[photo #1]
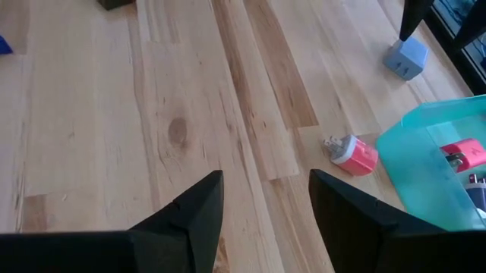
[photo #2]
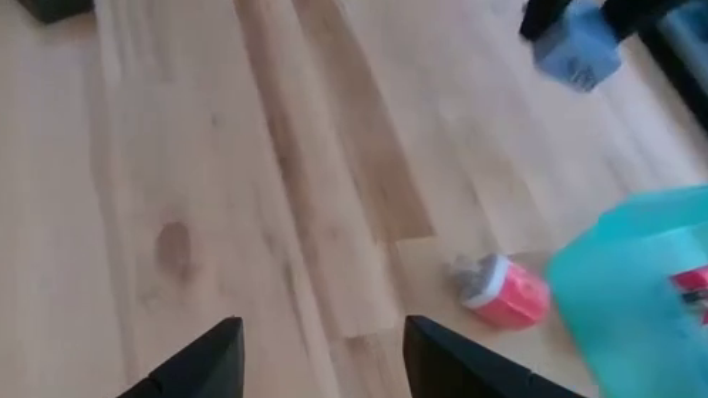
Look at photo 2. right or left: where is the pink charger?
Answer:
right
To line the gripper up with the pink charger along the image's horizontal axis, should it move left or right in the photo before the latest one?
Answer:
right
